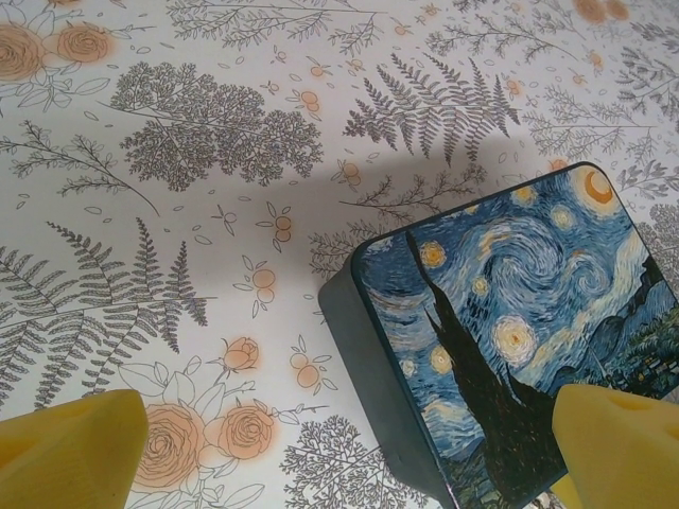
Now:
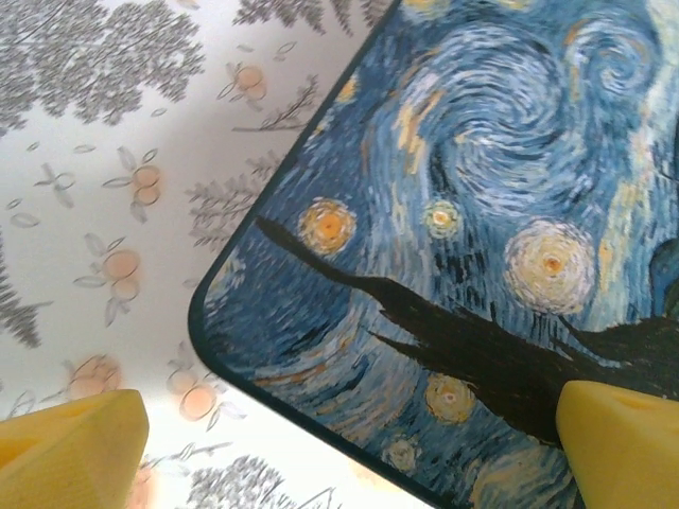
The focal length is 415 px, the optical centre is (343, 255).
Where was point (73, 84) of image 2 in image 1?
[240, 155]
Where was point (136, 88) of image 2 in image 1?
[279, 165]
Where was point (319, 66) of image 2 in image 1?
[393, 170]
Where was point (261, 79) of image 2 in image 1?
[357, 172]
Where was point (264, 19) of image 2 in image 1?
[361, 135]
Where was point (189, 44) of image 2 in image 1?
[314, 142]
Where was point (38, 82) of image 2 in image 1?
[218, 150]
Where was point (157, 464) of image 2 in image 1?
[279, 415]
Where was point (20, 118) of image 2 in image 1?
[204, 172]
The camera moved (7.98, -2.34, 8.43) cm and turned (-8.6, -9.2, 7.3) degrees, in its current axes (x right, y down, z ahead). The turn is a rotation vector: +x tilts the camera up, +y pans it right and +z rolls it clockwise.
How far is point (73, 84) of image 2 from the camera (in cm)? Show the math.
In image 1: (240, 155)
Lens distortion: small
With the camera's turn undone = (240, 155) rotated by (8.6, 9.2, -7.3) degrees = (289, 100)
Parallax in x = 289 - 73 = 216 px
Pixels from centre = 289 - 343 = -54 px
Depth = (focal length * move right - pixels from centre * move ahead) / parallax = (415 * 7.98 - (-54) * 8.43) / 216 = (3311.7 - (-455.22)) / 216 = 3766.92 / 216 = 17.4 cm
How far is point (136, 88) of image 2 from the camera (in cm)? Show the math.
In image 1: (279, 165)
Lens distortion: small
With the camera's turn undone = (279, 165) rotated by (8.6, 9.2, -7.3) degrees = (330, 104)
Parallax in x = 330 - 136 = 194 px
Pixels from centre = 330 - 343 = -13 px
Depth = (focal length * move right - pixels from centre * move ahead) / parallax = (415 * 7.98 - (-13) * 8.43) / 194 = (3311.7 - (-109.59)) / 194 = 3421.29 / 194 = 17.6 cm
